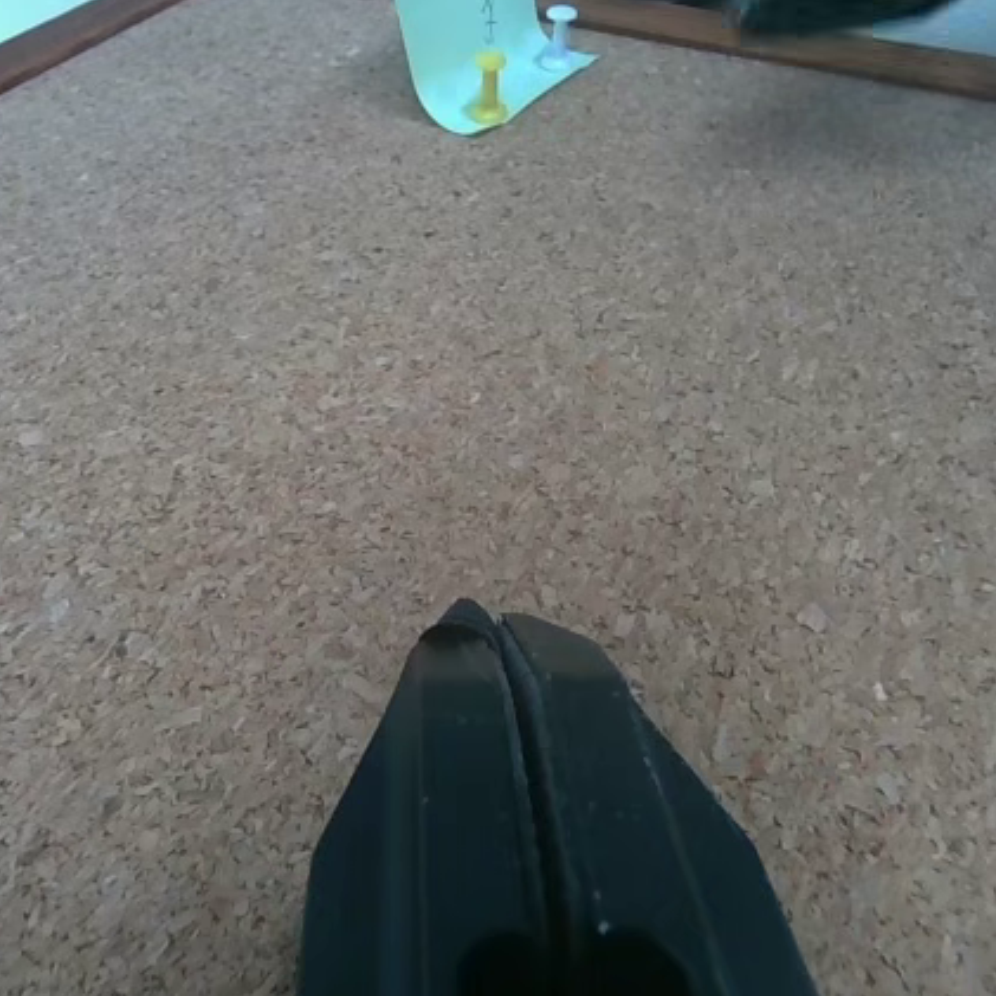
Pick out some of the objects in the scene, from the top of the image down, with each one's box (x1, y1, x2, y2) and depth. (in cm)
light blue push pin: [537, 5, 577, 73], 21.6 cm
yellow push pin: [466, 50, 509, 125], 20.1 cm

